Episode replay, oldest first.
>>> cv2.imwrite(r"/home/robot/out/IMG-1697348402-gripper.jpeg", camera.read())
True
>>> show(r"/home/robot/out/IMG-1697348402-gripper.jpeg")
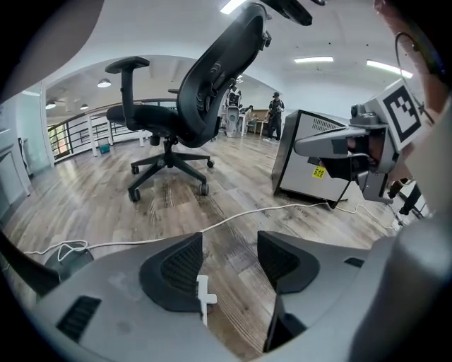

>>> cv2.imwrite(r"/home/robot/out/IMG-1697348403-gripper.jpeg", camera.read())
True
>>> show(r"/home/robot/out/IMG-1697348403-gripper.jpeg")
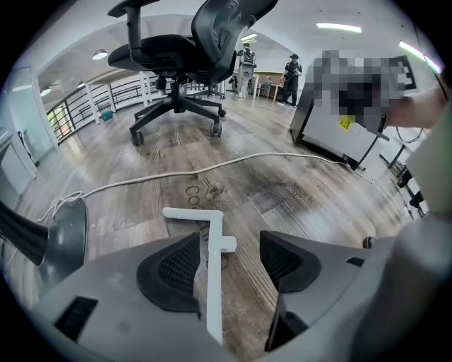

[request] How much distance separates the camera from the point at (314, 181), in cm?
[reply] about 33.0 cm
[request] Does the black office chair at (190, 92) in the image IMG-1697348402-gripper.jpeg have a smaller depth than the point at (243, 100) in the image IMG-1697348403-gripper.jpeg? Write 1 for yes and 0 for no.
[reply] 1
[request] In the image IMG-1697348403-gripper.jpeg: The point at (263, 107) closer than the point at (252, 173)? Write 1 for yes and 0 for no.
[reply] 0
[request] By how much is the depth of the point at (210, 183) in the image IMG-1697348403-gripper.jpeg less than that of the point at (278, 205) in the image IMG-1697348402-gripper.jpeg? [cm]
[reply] 26.1 cm
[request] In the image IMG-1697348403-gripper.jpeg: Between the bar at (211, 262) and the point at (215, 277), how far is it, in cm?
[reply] about 2.3 cm
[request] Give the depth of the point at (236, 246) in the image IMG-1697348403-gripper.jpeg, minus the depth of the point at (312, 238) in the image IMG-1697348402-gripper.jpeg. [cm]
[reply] -17.8 cm
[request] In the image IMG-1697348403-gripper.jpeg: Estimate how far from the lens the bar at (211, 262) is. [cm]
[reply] about 14.0 cm
